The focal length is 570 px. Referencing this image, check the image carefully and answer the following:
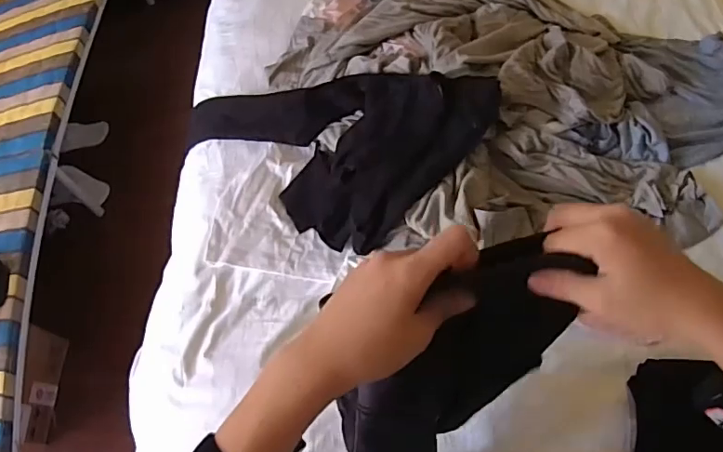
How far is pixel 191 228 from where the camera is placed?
36.57 inches

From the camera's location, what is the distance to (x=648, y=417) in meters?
0.696

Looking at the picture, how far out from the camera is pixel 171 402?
768mm

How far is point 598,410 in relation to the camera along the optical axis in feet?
2.362

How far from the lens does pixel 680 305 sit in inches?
11.19

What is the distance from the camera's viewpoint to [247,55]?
3.491 feet

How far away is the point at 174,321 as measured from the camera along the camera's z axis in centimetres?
84.6

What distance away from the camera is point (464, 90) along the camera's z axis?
84.8 cm

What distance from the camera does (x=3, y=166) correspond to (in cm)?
127.4
